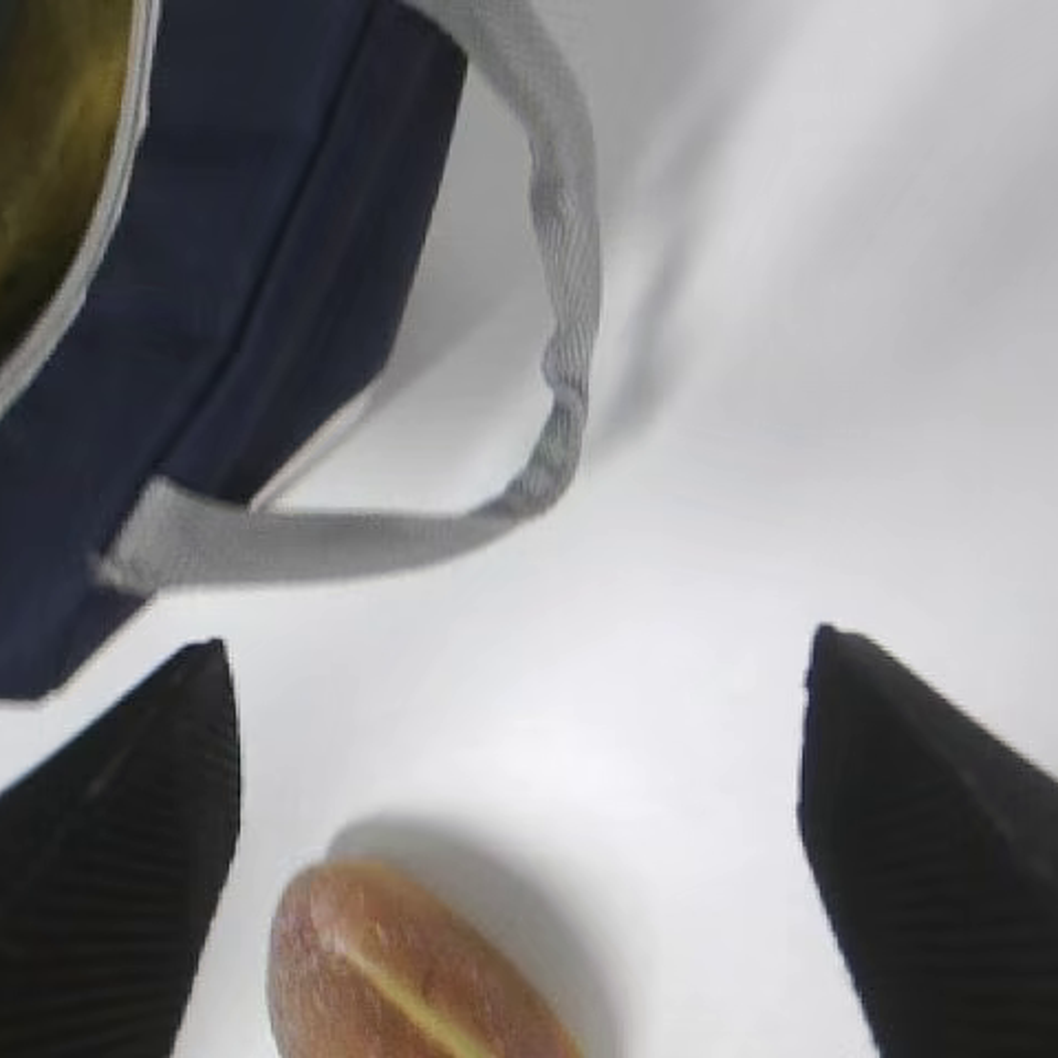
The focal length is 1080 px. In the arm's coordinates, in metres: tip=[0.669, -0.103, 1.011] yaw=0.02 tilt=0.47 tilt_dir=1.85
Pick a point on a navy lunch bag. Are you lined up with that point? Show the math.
Navy lunch bag: pixel (5, 516)
Where the gripper would land: (593, 587)
Offset right in the picture: about -0.092 m
Offset up in the picture: about 0.023 m
Picture right, in the arm's axes = (cos(yaw), sin(yaw)) = (cos(0.02), sin(0.02)) = (1.000, 0.020)
Picture up, in the arm's axes = (-sin(yaw), cos(yaw)) = (-0.020, 1.000)
Move = offset right * picture right + offset up * picture up = -0.092 * (1.000, 0.020) + 0.023 * (-0.020, 1.000) = (-0.092, 0.021) m
Goal = tip + move = (0.669, -0.103) + (-0.092, 0.021) = (0.577, -0.082) m
Distance to move = sqrt((-0.092)^2 + 0.021^2) = 0.094 m
Lined up (within 0.02 m)? 0.094 >= 0.02, so no
